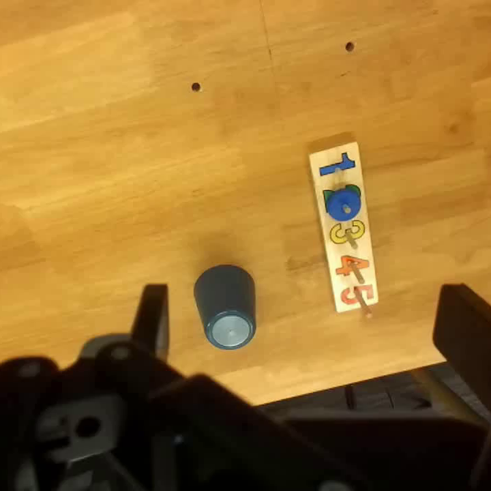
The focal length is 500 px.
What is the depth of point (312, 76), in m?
0.524
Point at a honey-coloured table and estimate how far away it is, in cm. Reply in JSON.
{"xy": [51, 171], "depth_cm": 55.8}
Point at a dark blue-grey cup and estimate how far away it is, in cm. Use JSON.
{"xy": [225, 300], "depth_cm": 56.9}
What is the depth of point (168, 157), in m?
0.551
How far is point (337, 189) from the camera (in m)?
0.574
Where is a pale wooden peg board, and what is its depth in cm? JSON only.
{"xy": [344, 279], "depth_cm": 63.6}
